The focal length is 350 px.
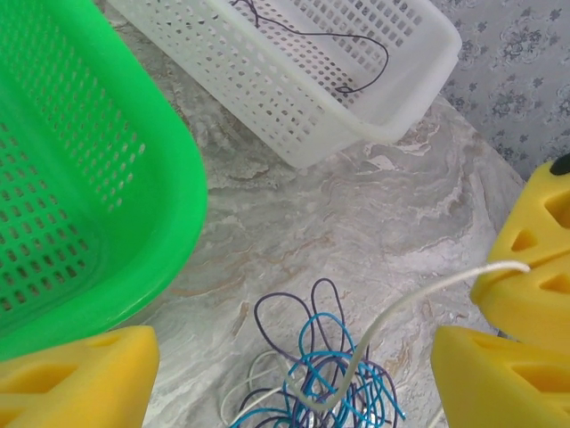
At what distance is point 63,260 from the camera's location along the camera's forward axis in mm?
202

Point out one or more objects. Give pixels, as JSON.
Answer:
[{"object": "whitish cable", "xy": [414, 295]}, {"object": "dark cable", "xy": [346, 35]}]

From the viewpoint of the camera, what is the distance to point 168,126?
164 mm

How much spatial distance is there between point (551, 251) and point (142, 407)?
0.106m

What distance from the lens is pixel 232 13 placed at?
0.211 m

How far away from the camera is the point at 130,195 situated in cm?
18.9

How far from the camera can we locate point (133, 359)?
0.081 m

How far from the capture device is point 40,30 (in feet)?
0.607

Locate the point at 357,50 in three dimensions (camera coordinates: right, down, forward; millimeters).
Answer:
(82, -197, 418)

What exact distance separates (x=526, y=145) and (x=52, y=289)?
0.650m

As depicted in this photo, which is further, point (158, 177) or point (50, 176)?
point (50, 176)

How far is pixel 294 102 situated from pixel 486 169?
1.186ft

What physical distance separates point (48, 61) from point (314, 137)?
170 millimetres

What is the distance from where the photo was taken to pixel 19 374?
0.220 ft

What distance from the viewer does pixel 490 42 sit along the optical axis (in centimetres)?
51.6

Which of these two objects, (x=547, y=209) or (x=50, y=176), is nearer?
(x=547, y=209)

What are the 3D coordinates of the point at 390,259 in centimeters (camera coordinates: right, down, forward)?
(9.4, 4.2, 32.4)

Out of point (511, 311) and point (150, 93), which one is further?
point (150, 93)
